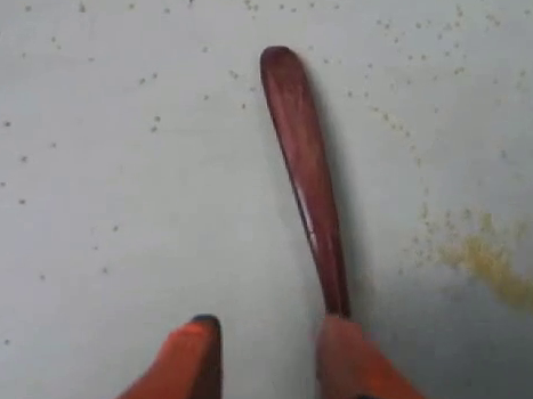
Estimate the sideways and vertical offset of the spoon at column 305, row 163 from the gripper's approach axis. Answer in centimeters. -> right: 1.0 cm, then up: 2.4 cm
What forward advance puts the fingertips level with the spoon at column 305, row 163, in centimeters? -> 6.5 cm
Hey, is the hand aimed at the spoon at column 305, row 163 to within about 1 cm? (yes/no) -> no
